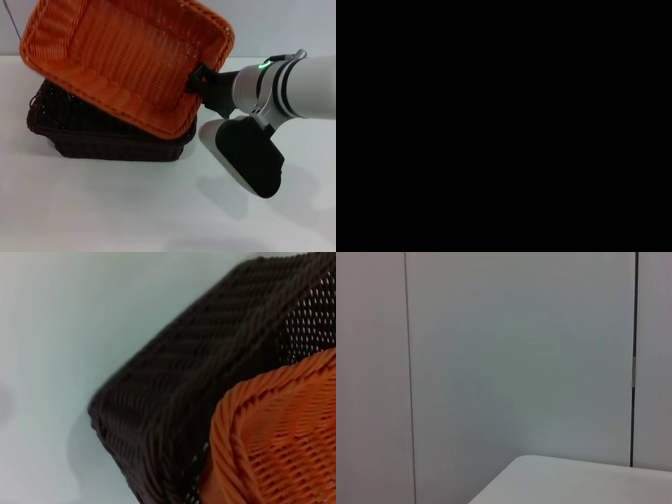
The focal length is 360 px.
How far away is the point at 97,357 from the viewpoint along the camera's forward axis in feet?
0.868

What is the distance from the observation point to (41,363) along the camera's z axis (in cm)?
23.6

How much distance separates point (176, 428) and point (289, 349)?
262 millimetres

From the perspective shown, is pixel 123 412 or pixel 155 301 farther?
pixel 155 301

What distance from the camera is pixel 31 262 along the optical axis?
217 millimetres

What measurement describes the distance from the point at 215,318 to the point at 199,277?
0.203 feet

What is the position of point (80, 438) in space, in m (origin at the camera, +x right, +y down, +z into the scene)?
(-0.066, 0.046, 0.270)

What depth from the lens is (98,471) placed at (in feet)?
0.953

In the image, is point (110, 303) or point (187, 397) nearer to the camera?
point (187, 397)

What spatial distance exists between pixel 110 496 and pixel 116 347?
0.129m

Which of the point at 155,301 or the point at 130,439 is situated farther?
the point at 155,301

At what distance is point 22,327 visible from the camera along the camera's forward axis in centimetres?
22.1

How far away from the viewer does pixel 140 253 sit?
271 mm

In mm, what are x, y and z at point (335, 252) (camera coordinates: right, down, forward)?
(129, -97, 279)

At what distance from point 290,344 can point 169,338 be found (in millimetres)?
184

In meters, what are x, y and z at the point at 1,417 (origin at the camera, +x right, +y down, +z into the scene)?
(-0.103, 0.025, 0.225)

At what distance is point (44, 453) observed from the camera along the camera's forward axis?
25.2 cm

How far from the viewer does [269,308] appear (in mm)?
240

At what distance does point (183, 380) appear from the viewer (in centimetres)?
21.3

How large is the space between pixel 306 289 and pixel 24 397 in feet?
0.677

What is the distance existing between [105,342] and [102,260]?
0.056 metres
